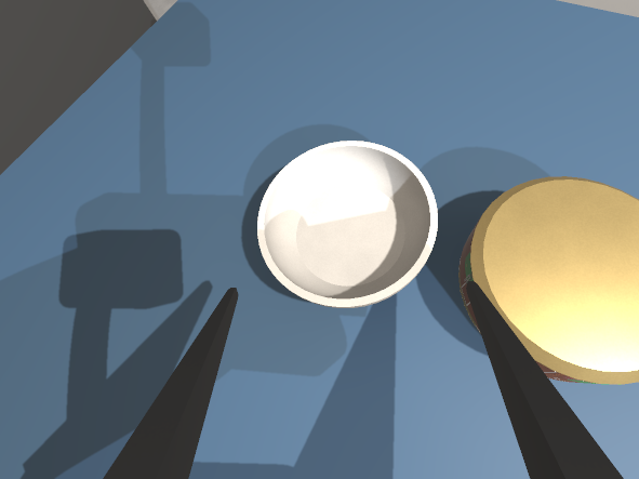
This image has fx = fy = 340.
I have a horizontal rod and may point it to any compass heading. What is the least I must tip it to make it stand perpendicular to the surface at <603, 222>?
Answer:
about 90°
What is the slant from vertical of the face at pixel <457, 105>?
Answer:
about 90°
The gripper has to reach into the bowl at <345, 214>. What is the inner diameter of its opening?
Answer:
about 8.0 centimeters
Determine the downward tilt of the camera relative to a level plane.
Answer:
about 67°
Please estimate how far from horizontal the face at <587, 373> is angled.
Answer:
about 43°
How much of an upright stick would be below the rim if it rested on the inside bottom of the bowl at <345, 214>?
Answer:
about 2.2 centimeters
